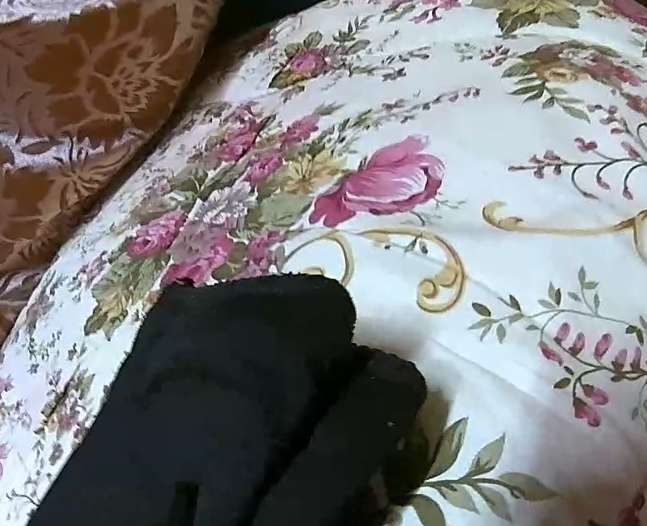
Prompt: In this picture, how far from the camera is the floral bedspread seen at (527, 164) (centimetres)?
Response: 16

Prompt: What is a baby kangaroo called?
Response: A joey

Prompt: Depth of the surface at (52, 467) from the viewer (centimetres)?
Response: 21

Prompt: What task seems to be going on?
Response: The black gripper seems to be reaching over or handling the fabric, but the exact task isn't clear.

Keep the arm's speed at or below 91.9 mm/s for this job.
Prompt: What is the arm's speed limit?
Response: 91.9 mm/s

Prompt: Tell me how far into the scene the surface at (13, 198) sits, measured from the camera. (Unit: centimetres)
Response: 42

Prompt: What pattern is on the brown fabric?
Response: It has a pattern of large flowers and leaves.

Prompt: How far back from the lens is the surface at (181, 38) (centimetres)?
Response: 42

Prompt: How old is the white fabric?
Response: I can't tell its age from the photo.

